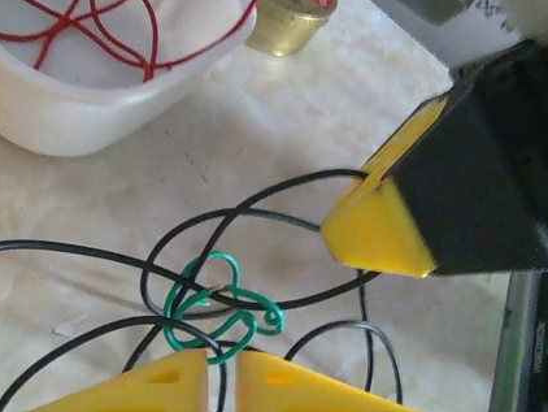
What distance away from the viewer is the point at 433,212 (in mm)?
160

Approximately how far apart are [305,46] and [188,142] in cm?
15.3

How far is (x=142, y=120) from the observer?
251 mm

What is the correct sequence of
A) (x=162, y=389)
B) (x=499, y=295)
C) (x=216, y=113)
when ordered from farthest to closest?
1. (x=499, y=295)
2. (x=216, y=113)
3. (x=162, y=389)

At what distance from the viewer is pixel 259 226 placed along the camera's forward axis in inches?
11.50

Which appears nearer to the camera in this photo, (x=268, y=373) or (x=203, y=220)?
(x=268, y=373)

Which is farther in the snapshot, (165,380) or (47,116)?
(47,116)

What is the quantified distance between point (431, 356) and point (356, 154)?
143 mm

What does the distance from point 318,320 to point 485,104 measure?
15.9 cm

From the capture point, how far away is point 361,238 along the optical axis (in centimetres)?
17.5

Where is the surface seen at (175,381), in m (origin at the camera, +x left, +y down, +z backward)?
(0.015, 0.027, -0.078)

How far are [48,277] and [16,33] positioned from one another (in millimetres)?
141

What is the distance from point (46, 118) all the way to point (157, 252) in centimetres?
8.3

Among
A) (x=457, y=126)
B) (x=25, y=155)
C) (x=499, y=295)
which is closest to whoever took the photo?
(x=457, y=126)

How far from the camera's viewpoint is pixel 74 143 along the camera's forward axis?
0.742 ft

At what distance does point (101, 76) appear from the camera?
27.9cm

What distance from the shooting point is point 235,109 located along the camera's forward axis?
329 millimetres

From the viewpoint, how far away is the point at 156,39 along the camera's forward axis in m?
0.301

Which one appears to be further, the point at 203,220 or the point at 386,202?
the point at 203,220

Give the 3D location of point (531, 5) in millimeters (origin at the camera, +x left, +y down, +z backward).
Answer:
(-78, -61, -163)

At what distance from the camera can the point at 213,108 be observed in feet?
1.048

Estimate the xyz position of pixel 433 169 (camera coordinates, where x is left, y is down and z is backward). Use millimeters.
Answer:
(-47, -11, -158)

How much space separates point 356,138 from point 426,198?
0.227 meters
